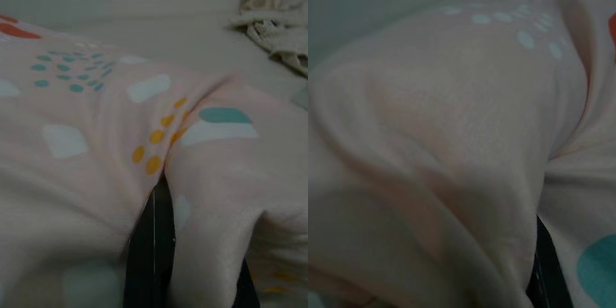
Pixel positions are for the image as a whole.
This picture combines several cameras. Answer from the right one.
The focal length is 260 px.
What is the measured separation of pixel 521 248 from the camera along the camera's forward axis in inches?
2.51

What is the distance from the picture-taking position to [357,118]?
65mm

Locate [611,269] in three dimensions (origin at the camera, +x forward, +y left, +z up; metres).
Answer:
(0.080, -0.046, -0.036)

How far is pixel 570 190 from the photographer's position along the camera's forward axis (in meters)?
0.10

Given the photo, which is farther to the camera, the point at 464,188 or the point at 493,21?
the point at 493,21

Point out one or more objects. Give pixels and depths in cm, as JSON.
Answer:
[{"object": "pillow", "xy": [451, 147], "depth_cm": 6.3}]

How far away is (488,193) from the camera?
2.45 inches

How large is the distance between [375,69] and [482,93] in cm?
2.8

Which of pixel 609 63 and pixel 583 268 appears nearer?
pixel 583 268

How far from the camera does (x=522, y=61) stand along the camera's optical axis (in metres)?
0.08

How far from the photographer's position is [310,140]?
68mm

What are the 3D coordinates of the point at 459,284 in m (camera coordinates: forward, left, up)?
(0.062, 0.001, -0.031)

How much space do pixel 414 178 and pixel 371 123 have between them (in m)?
0.02

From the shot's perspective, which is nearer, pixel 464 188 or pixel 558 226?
pixel 464 188

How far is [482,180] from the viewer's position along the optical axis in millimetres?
62

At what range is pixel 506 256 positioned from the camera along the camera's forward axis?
2.48 inches

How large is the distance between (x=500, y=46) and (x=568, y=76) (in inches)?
1.25

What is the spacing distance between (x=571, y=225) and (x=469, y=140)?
0.05 meters
